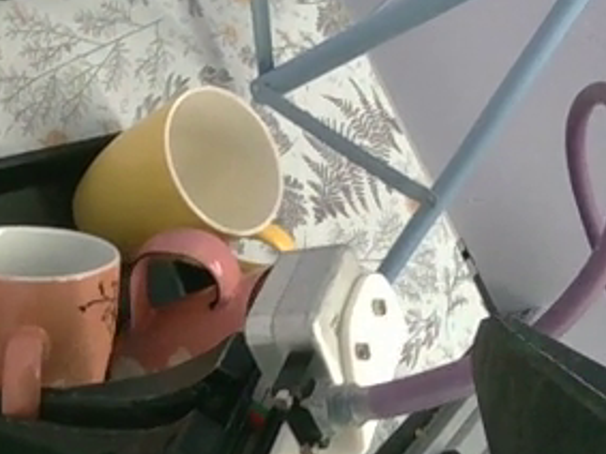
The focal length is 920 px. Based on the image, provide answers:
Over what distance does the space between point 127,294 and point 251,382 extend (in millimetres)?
190

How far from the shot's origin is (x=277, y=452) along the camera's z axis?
28.4 centimetres

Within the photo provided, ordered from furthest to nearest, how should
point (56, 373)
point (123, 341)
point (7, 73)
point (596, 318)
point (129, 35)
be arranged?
point (596, 318), point (129, 35), point (7, 73), point (123, 341), point (56, 373)

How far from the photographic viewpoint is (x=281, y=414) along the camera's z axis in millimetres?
271

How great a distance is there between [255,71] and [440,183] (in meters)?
0.192

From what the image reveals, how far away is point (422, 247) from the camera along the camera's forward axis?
0.771m

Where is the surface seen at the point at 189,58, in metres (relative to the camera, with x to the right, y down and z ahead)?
(-0.079, -0.115, 0.625)

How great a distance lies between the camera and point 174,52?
2.017ft

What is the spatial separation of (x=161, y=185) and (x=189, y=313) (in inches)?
2.55

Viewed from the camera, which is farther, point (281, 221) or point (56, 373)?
point (281, 221)

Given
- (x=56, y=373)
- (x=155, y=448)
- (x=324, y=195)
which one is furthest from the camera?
(x=324, y=195)

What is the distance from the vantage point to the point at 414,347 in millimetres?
729

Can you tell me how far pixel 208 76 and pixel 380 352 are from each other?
15.52 inches

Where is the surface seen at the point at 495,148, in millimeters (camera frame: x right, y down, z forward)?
(169, -70, 834)

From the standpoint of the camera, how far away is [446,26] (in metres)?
0.807

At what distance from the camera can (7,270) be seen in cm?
41.2

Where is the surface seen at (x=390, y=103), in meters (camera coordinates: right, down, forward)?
(0.072, -0.105, 0.791)

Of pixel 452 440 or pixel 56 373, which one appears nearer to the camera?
pixel 56 373

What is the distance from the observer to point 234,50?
2.167ft

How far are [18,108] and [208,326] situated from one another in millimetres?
177

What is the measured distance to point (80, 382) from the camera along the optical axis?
0.390 m

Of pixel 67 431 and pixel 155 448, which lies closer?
pixel 155 448

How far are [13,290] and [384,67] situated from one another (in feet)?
1.793
